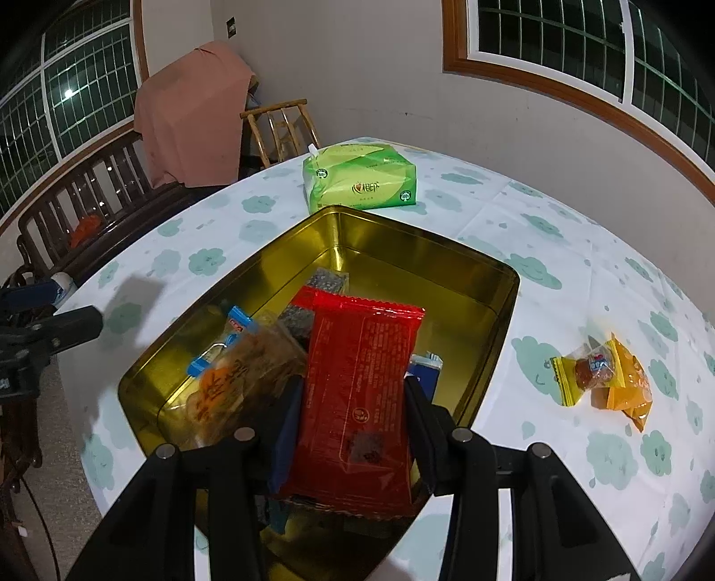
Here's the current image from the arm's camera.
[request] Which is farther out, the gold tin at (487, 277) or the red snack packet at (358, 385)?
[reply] the gold tin
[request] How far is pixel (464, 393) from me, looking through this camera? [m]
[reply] ~0.167 metres
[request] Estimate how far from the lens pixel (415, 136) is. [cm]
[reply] ~108.5 centimetres
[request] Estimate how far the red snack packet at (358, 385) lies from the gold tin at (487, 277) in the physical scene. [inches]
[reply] ~5.5 inches
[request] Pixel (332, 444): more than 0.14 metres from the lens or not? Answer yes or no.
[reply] no
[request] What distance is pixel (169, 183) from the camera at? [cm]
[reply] ~160.1 centimetres
